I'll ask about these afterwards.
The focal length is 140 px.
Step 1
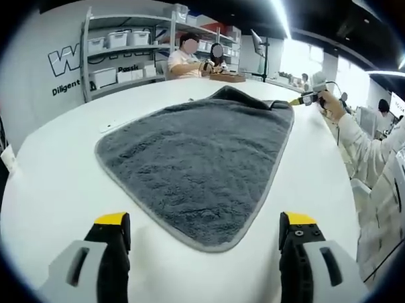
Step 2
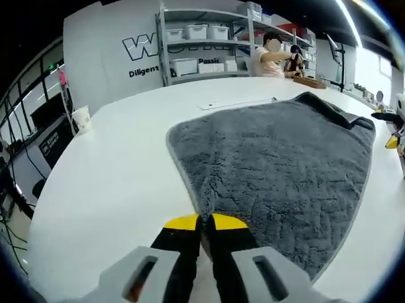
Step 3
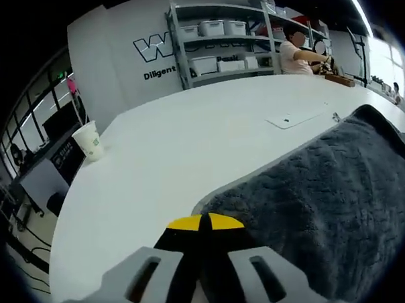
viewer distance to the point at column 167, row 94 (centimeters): 219.7
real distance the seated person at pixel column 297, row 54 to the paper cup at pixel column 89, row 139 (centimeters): 153.2
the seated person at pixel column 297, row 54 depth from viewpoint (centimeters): 83.3
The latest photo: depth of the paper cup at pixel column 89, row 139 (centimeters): 24.8
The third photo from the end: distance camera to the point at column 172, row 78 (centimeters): 138.5
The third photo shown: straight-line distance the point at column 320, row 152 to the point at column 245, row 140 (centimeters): 12.1
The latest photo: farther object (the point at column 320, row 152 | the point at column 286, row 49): point at column 286, row 49
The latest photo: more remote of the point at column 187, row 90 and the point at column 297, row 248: point at column 187, row 90
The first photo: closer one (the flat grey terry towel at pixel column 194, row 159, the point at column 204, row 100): flat grey terry towel at pixel column 194, row 159
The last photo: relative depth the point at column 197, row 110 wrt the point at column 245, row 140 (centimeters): 16.3
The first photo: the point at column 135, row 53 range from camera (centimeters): 201.4
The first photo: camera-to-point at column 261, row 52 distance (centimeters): 156.6
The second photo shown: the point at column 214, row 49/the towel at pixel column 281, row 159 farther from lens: point at column 214, row 49
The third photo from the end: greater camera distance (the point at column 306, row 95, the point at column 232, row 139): point at column 306, row 95
